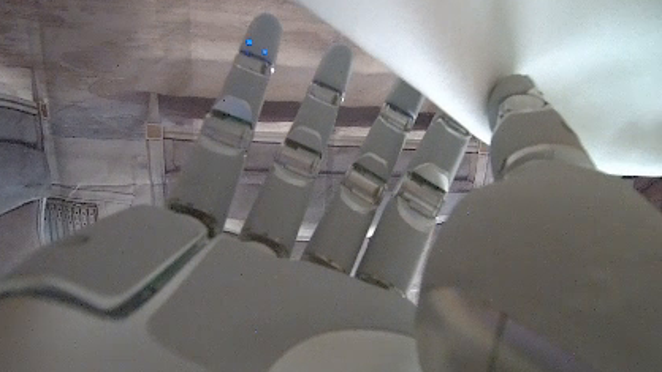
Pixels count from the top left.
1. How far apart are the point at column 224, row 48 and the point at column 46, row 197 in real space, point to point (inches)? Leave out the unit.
15.8
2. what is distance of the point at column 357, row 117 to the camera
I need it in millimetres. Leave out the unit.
646
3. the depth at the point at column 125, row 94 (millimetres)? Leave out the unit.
587
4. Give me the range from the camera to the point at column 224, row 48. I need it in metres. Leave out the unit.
0.582
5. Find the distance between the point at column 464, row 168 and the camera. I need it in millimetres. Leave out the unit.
687
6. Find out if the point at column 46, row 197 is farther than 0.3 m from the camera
Yes
